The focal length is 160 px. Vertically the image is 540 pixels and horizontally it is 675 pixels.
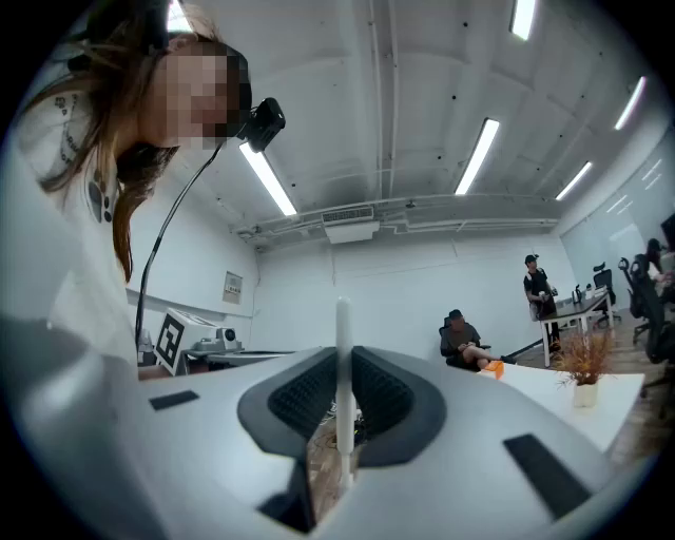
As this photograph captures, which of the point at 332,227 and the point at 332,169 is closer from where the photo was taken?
the point at 332,169

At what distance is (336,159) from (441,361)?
3.696m

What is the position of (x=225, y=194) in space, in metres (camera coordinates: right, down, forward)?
(-2.042, -1.260, 2.199)

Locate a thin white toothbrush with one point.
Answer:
[343,317]

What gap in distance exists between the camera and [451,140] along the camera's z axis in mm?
1834

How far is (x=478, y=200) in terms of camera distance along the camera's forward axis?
2.890 metres

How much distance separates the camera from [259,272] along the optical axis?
11.228 ft

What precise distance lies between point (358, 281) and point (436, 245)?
69.99 inches

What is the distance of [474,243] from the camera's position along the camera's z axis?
2.881 meters

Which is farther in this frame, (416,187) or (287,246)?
(287,246)

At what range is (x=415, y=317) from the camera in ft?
8.614

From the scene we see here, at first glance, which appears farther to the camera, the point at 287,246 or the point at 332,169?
the point at 287,246

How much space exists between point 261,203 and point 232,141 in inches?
45.97

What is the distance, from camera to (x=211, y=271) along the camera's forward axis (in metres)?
2.232

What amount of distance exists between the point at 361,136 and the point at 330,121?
448mm

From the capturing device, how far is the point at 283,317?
2985 mm

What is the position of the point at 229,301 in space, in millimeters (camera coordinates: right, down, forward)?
(-2125, 602, 2526)

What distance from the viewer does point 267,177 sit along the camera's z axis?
1554 mm
